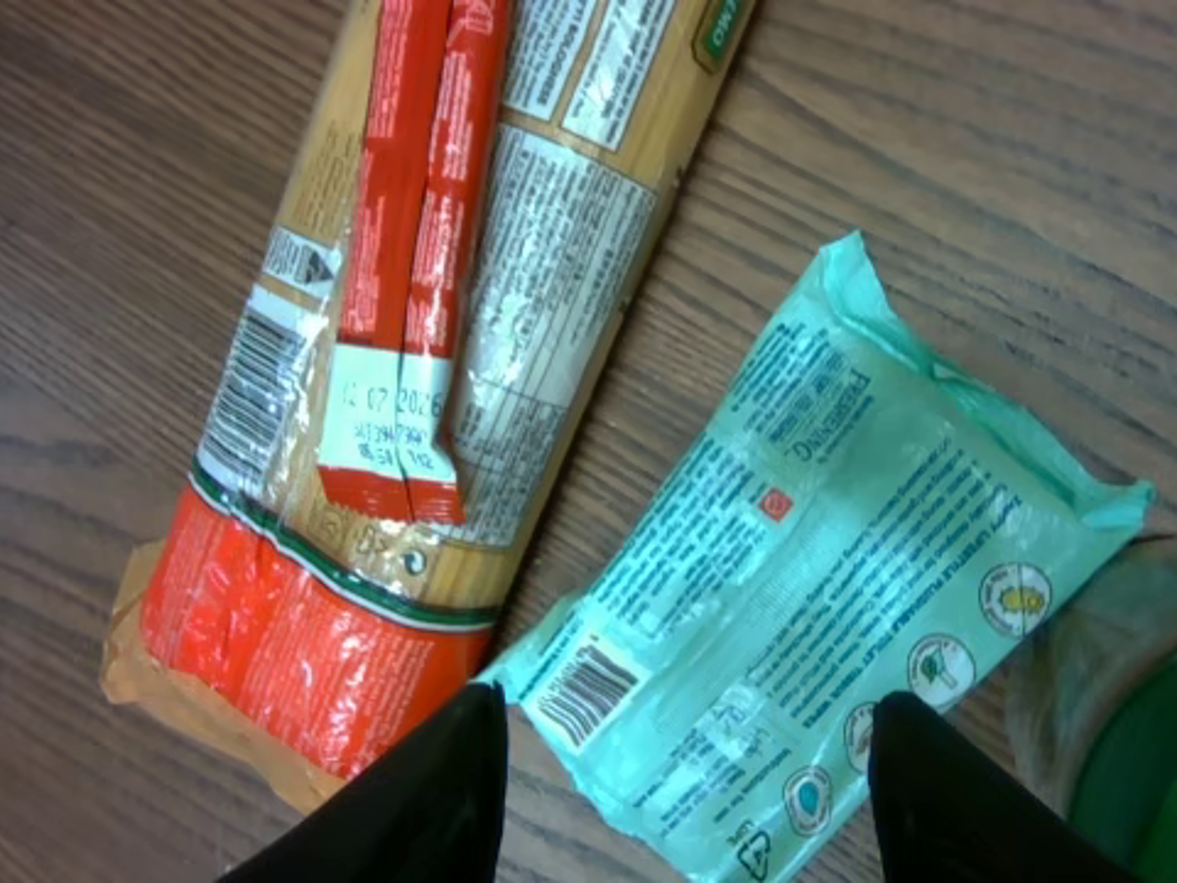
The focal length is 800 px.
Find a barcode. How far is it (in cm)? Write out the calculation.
Position in the image: (584, 695)
Edge pixels: (560, 673), (609, 715)
Span in the image = √((609 − 560)² + (715 − 673)²) = 65 px
Actual span ≈ 1.3 cm
Depth = focal length × actual span / span in the image = 800 × 1.3 / 65 = 16.0 cm
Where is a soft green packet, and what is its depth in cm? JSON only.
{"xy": [879, 526], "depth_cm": 14.6}
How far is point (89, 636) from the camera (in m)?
0.223
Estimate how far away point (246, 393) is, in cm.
17.5
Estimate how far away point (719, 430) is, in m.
0.154
